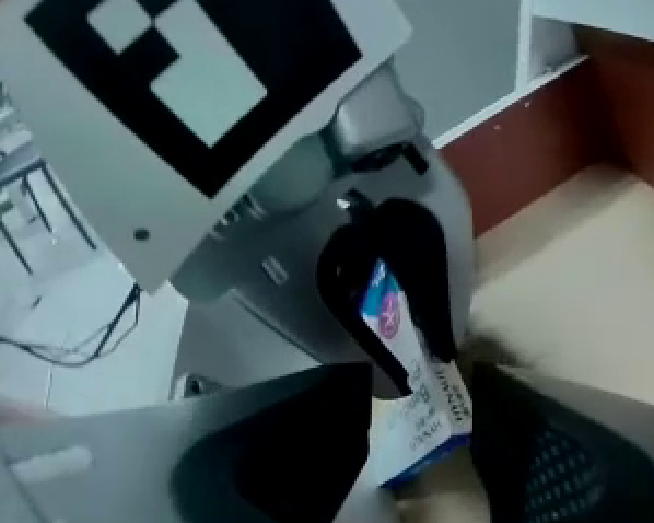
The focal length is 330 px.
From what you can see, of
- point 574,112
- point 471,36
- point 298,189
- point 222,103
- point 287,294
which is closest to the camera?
point 222,103

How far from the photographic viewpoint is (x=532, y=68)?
18.0 cm

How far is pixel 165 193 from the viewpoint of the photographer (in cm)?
9.0

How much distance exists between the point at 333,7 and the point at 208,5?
0.120ft

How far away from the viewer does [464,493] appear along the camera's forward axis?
0.566 ft

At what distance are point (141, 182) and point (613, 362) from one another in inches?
9.50

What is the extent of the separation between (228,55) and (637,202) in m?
0.280

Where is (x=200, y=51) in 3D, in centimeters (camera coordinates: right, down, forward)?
(-3.5, -5.2, 7.6)

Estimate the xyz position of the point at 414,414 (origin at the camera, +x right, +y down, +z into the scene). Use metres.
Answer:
(0.045, 0.087, 0.177)

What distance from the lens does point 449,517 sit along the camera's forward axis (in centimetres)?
17.0

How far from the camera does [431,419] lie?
0.161 m

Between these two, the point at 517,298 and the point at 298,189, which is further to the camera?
the point at 517,298

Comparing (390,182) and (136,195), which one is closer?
(136,195)

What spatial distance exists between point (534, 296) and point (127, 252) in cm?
23.6

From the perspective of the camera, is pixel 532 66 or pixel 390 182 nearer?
pixel 390 182

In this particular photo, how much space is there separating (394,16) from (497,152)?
0.163m

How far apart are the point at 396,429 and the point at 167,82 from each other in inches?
7.97

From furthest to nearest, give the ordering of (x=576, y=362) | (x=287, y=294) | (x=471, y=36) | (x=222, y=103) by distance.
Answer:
1. (x=471, y=36)
2. (x=576, y=362)
3. (x=287, y=294)
4. (x=222, y=103)

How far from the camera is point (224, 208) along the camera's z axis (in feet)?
0.324

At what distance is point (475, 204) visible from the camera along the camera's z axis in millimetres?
244

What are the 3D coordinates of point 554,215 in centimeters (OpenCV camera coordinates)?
(18.5, -3.4, 22.7)

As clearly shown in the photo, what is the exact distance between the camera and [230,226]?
0.421 feet

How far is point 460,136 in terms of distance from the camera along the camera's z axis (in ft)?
0.667
